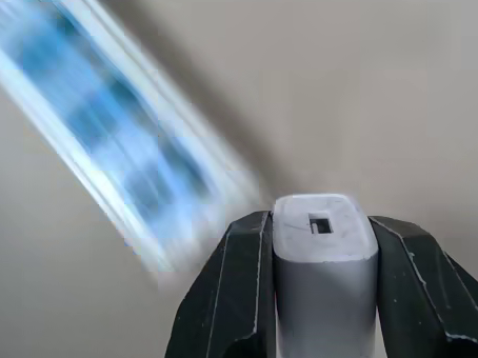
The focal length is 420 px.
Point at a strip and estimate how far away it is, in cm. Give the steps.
Location: (94, 114)
Edge pixels: (41, 132), (137, 46)
Apparent size = sqrt((137 - 41)**2 + (132 - 46)**2) = 129 px
Physical size ~ 5.5 cm
Depth = focal length * physical size / apparent size = 420 * 5.5 / 129 = 17.9 cm
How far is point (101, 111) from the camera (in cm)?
17.2
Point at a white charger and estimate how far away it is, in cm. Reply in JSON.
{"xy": [321, 283], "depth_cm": 8.3}
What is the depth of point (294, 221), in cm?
9.4
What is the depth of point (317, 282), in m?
0.083
